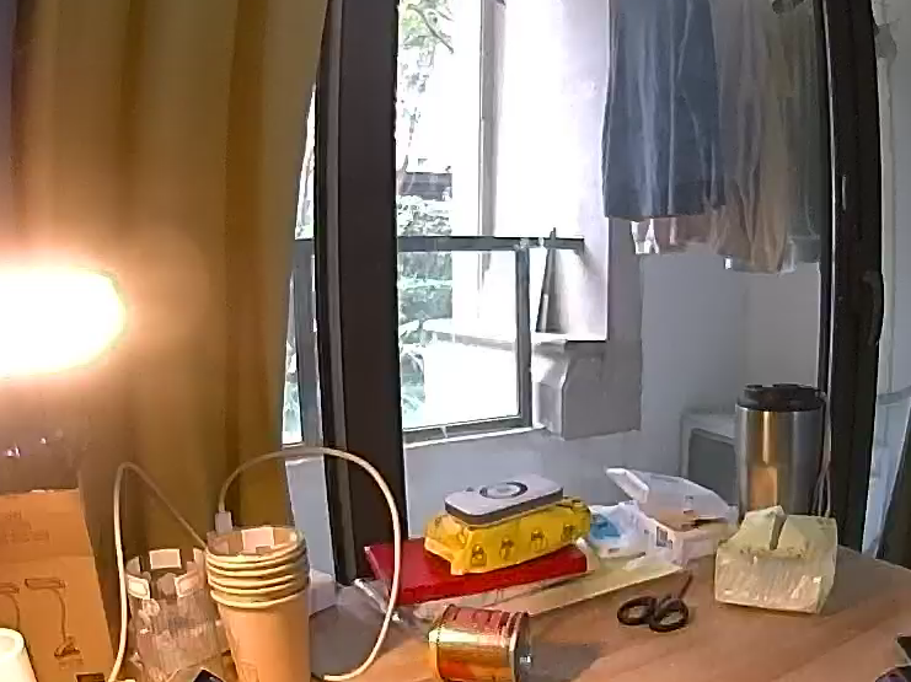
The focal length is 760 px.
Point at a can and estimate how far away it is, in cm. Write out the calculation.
Location: (475, 645)
Edges: (428, 642), (529, 651)
Size in the image = √((529 − 428)² + (651 − 642)²) = 101 px
Real size ≈ 7.0 cm
Depth = focal length × real size / size in the image = 760 × 7.0 / 101 = 52.7 cm
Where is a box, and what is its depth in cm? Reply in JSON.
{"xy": [23, 557], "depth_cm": 42.3}
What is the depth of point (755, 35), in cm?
157.7
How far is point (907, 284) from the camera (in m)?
1.329
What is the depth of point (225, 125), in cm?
56.0
